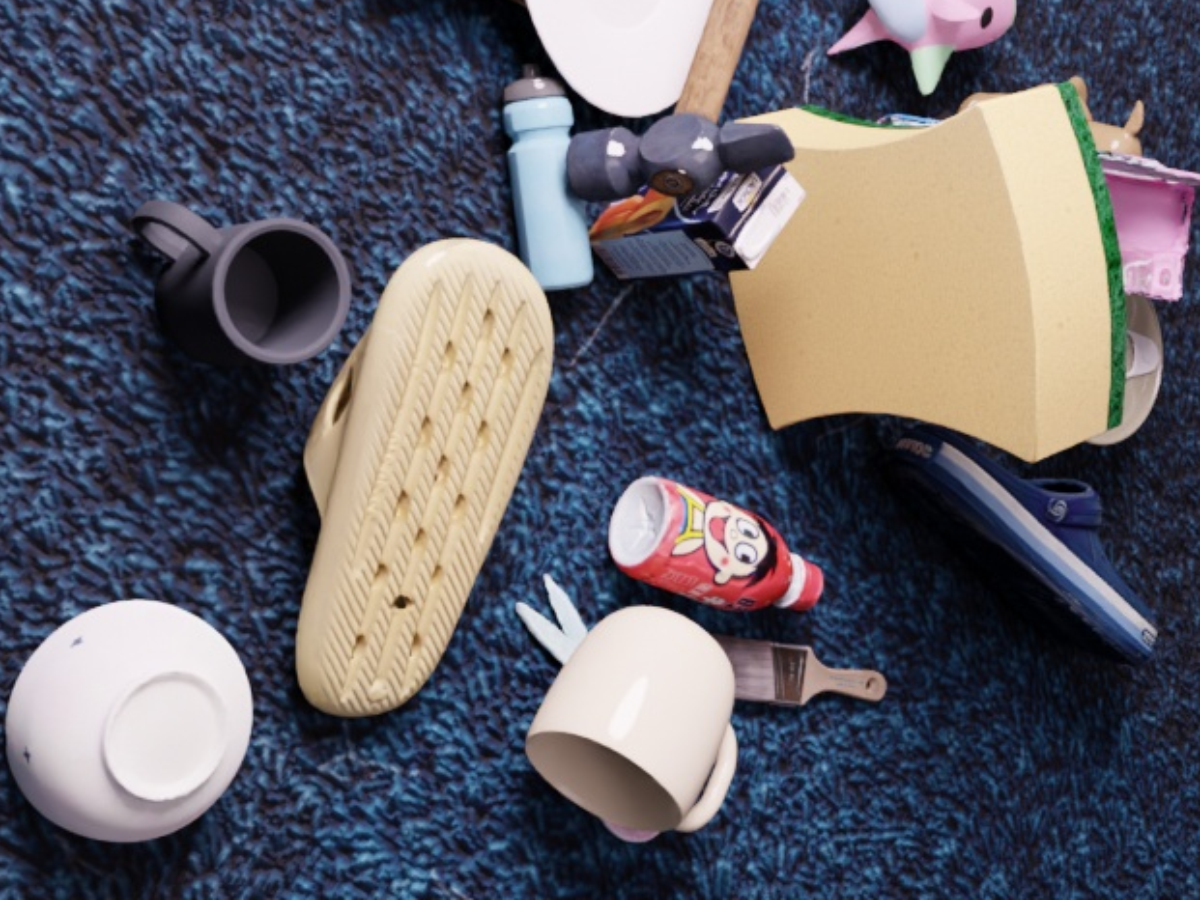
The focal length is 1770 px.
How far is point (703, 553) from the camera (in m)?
1.028
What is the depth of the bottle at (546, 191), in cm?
101.6
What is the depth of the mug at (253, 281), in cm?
87.7
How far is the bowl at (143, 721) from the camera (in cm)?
84.4
